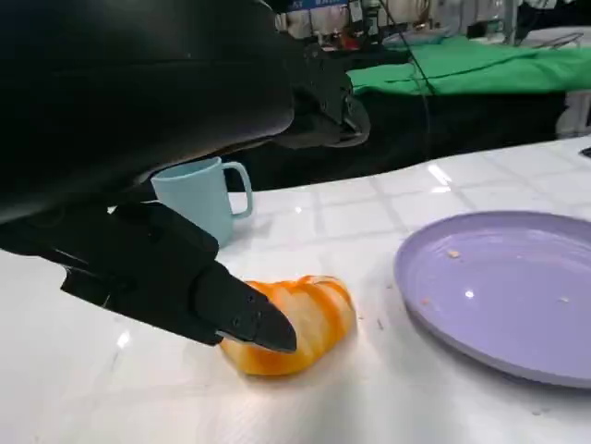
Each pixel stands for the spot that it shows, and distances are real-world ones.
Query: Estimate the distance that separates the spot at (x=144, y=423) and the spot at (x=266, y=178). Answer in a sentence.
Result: The 3D distance between the spot at (x=144, y=423) and the spot at (x=266, y=178) comes to 21.3 inches.
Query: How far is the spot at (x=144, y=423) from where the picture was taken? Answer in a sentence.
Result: Along the camera's viewing axis, the spot at (x=144, y=423) is 9.3 inches out.
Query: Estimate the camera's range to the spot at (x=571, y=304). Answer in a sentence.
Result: From the viewpoint of this photo, the spot at (x=571, y=304) is 10.5 inches away.
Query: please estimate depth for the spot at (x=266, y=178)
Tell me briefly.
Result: The spot at (x=266, y=178) sits 28.7 inches from the camera.
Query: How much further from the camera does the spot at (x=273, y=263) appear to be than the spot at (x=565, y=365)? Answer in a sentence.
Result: Taking the spot at (x=565, y=365) as the reference, the spot at (x=273, y=263) is farther away by 6.3 inches.
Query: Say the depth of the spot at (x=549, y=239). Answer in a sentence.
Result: Looking through the camera, the spot at (x=549, y=239) is about 12.8 inches away.
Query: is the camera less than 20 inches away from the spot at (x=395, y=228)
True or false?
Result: true
